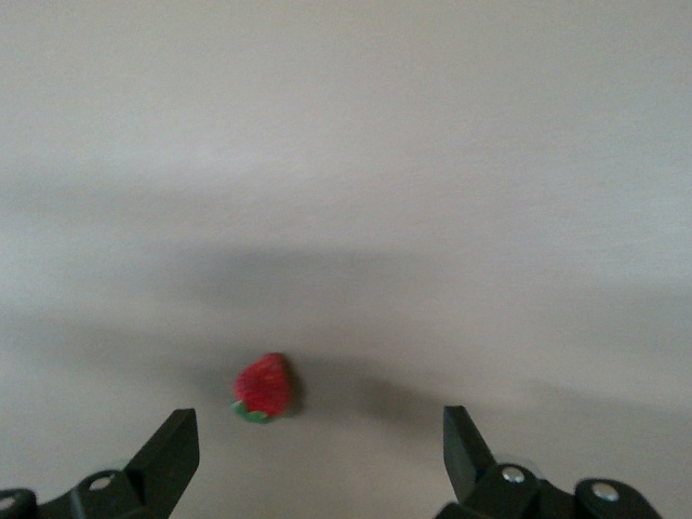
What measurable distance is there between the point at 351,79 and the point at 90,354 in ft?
0.820

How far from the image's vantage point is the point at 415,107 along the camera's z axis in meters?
0.219

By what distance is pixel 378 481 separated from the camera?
0.760 ft

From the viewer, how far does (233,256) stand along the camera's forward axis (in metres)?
0.252

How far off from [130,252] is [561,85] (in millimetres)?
269

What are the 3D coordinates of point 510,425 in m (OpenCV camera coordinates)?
(0.083, 0.084, 0.212)

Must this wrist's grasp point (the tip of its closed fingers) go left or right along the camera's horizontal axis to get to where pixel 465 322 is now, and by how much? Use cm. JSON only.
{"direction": "right", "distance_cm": 7.1}

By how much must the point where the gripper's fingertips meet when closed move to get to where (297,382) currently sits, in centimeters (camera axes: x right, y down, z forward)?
(-1.9, 1.1, 8.0)

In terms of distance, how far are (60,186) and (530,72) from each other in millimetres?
305

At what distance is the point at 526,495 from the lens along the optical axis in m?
0.096

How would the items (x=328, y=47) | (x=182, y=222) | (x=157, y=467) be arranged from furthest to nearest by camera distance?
(x=182, y=222)
(x=328, y=47)
(x=157, y=467)

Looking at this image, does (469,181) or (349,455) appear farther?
(349,455)

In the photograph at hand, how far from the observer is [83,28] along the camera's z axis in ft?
0.910

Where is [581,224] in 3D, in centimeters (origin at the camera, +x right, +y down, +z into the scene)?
(11.2, -1.8, 20.1)

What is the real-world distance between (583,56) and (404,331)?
0.160 meters

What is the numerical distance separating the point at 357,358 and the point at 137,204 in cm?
17.3

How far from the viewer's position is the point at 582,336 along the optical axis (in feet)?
0.663

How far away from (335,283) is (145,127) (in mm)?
161

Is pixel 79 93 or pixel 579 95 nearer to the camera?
pixel 579 95

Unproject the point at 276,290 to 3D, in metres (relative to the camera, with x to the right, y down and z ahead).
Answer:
(-0.042, 0.017, 0.245)

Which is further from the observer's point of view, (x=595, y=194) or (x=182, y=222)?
(x=182, y=222)

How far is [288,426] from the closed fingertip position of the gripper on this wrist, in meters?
0.094

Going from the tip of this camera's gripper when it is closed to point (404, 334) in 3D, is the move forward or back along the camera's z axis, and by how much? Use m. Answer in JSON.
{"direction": "forward", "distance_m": 0.061}

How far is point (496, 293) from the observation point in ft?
0.694

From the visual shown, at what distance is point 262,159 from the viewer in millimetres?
244

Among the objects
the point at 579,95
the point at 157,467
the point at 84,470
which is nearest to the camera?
the point at 157,467

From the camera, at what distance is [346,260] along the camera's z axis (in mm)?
233
